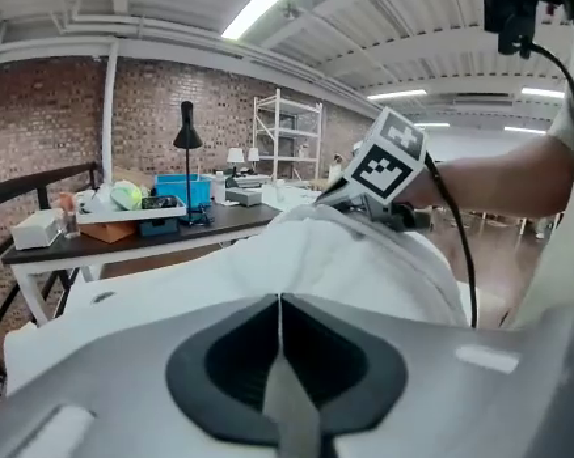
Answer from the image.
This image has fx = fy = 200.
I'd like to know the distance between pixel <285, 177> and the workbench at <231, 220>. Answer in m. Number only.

2.947

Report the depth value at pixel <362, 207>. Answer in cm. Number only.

27.2

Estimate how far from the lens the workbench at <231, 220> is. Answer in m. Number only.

0.865

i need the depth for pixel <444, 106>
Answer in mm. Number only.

3594

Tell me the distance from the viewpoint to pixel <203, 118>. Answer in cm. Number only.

240.6

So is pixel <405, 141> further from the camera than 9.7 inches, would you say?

No

